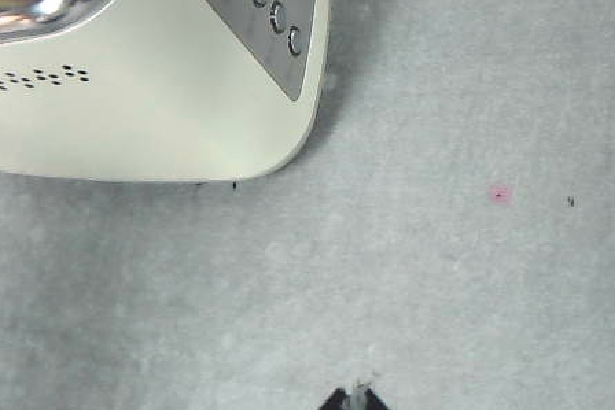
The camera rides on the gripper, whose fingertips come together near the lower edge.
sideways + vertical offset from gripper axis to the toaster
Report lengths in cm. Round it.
10 cm to the left; 6 cm up.

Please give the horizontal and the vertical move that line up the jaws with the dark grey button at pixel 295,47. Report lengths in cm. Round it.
3 cm to the left; 7 cm up.

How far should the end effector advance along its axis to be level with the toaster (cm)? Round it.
13 cm.

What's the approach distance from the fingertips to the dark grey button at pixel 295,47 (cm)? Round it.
22 cm.

